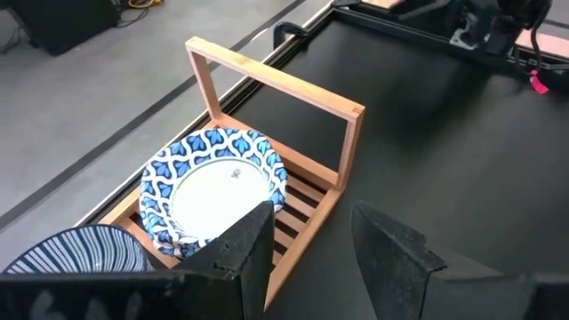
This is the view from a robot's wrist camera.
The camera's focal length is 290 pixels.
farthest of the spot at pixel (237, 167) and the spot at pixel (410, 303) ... spot at pixel (237, 167)
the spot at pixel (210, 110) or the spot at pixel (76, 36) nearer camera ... spot at pixel (210, 110)
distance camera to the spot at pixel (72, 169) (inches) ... 61
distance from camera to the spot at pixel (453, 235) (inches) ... 15
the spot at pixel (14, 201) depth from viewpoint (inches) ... 57
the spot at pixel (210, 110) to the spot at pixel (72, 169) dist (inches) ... 60
